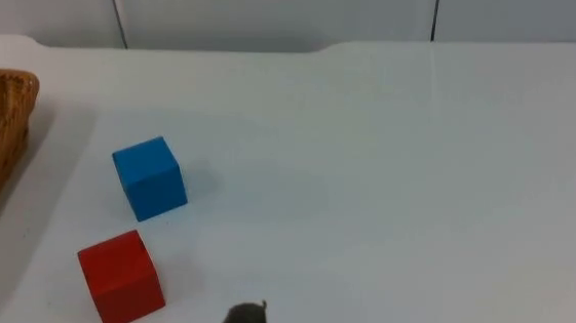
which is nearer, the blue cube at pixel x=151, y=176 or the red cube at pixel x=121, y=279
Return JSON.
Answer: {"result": "red cube"}
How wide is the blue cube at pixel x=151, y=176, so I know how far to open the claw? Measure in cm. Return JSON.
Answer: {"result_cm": 5}
